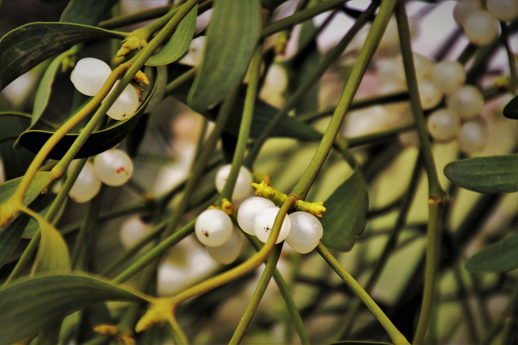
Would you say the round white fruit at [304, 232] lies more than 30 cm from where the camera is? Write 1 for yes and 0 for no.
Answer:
0
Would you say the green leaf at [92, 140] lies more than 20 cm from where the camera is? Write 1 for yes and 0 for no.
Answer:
0
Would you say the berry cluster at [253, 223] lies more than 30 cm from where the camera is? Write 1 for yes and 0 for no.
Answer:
0
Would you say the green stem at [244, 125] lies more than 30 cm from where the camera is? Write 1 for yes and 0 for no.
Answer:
0
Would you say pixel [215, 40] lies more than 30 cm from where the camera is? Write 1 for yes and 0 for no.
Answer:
0
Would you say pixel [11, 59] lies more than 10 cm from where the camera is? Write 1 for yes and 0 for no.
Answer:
1
